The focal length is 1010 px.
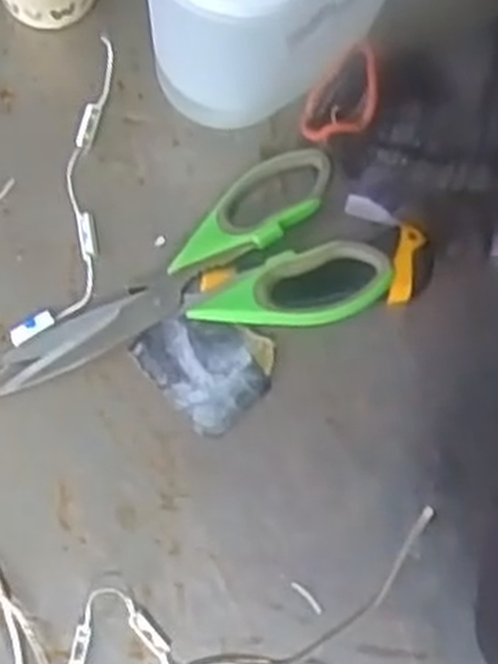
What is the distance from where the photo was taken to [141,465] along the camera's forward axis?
21.96 inches

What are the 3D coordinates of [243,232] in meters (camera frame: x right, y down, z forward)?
(-0.003, -0.055, 0.558)

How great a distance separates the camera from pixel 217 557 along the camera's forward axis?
1.822 feet

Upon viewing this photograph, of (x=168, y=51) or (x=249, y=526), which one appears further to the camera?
(x=249, y=526)

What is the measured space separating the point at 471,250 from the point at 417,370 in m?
0.07

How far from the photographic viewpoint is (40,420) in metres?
0.55

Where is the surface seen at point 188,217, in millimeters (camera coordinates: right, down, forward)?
(-35, -66, 583)

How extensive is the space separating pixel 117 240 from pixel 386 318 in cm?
15.8

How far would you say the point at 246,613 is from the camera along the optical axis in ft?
1.81

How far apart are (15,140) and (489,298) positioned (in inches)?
11.11

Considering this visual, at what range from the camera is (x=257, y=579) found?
1.824 ft

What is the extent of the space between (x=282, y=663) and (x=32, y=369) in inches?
8.14

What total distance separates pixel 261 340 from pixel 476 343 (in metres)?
0.12

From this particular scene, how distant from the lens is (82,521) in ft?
1.81

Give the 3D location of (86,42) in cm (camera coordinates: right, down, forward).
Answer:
(-9.4, -16.7, 57.1)

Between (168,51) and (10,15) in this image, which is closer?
(168,51)

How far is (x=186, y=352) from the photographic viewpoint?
21.99 inches

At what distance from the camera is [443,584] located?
0.56 meters

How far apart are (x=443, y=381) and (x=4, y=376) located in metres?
0.24

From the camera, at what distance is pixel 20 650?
0.54 meters

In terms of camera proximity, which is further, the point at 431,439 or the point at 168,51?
the point at 431,439
